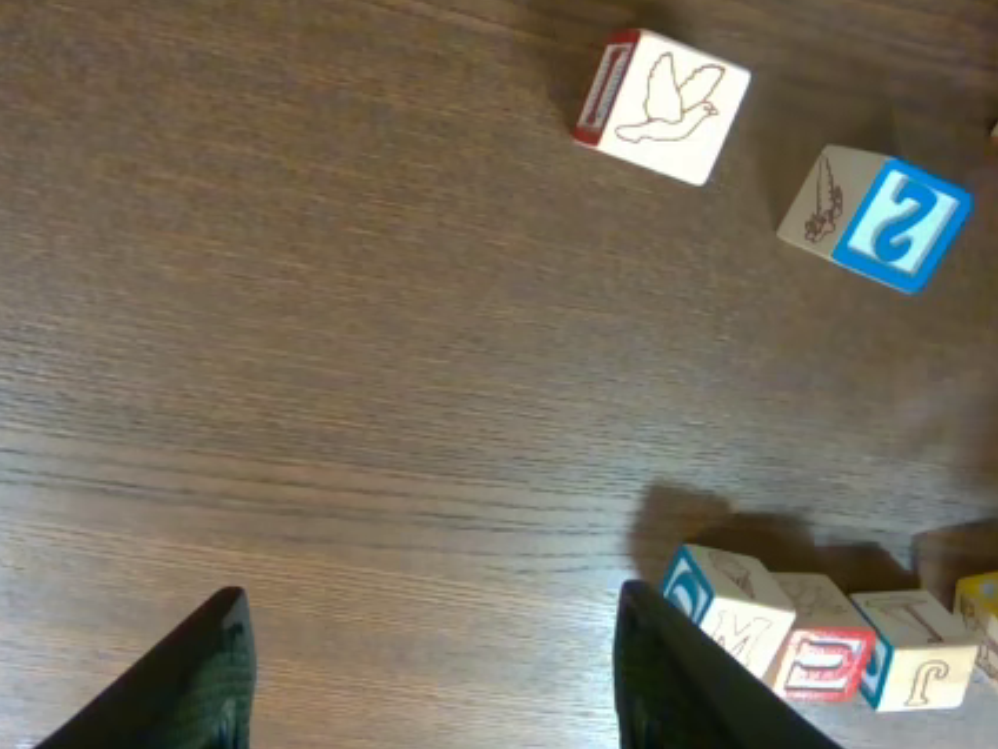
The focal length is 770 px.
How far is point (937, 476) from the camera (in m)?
0.269
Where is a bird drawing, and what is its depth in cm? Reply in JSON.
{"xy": [676, 104], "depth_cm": 18.8}
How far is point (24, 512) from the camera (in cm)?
25.0
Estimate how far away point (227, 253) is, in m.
0.224
